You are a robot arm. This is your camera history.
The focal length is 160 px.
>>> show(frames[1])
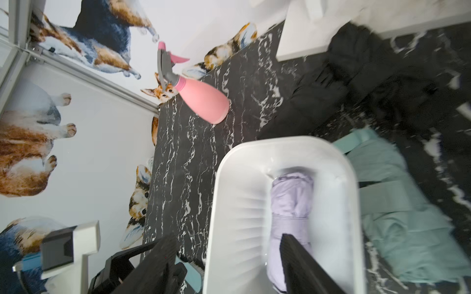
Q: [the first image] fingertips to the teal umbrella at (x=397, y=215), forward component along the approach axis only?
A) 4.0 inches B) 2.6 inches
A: B
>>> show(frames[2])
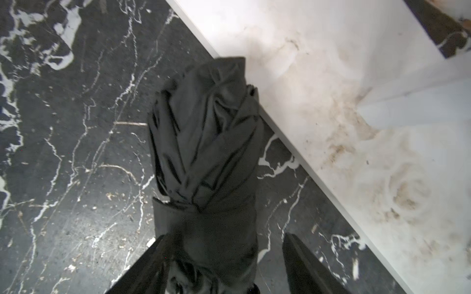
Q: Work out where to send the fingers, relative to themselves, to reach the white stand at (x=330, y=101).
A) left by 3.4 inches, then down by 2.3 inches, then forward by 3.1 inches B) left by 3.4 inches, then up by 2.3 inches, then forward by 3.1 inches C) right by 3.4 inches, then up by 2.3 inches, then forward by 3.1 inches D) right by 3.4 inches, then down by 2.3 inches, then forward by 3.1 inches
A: C
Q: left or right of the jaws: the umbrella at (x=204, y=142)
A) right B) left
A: B
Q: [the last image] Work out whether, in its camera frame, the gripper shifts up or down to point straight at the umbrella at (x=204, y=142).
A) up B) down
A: A
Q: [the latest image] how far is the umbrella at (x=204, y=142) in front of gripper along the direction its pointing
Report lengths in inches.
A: 0.5 inches
